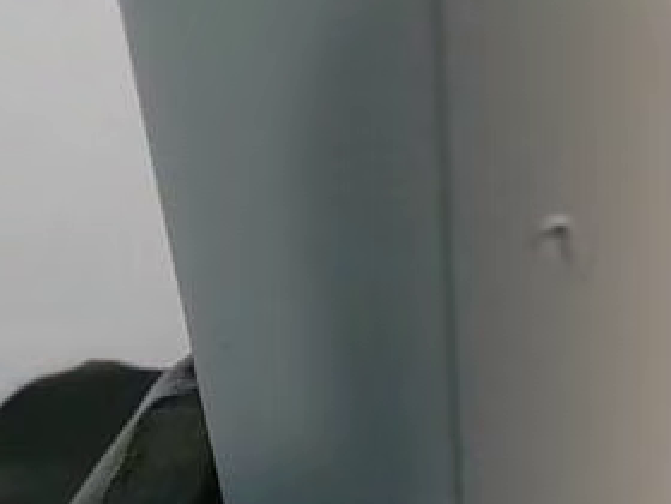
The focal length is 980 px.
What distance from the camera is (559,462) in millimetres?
55

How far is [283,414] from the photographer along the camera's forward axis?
5.7 cm

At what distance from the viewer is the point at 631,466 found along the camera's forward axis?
57 mm

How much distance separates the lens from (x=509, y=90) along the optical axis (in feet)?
0.187

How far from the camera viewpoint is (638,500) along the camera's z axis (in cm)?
5.8
